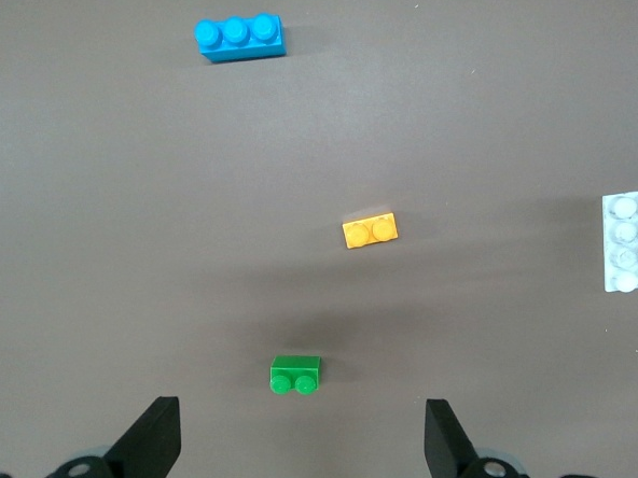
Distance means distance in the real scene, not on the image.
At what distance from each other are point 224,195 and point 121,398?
331mm

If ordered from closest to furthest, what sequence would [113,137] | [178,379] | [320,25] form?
[320,25] < [113,137] < [178,379]

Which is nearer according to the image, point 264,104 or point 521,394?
point 264,104

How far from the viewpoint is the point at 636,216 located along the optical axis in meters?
0.505

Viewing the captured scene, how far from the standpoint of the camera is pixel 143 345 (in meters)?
0.577

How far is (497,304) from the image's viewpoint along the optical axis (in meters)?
0.543

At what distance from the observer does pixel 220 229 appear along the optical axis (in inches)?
21.50

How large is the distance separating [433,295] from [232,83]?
0.370 m

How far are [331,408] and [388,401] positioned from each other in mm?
81

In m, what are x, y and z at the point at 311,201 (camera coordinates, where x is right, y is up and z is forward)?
(-0.009, 0.047, 0.535)

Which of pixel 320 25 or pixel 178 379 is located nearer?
pixel 320 25

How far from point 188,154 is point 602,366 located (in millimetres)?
619

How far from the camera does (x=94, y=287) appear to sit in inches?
22.35

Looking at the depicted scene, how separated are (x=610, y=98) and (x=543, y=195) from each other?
0.136m

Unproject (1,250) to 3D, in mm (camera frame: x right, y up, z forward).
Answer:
(-424, -15, 566)

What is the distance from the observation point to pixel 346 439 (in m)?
0.585

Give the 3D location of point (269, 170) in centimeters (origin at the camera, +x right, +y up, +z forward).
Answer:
(-6.2, 8.6, 53.2)

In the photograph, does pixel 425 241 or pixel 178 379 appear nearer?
pixel 425 241

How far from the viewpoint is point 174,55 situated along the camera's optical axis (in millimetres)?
516

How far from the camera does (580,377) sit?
55.2 centimetres

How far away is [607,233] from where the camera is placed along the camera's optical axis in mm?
517

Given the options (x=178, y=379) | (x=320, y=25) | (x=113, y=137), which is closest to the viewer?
(x=320, y=25)

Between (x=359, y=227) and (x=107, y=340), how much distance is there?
38.4 centimetres
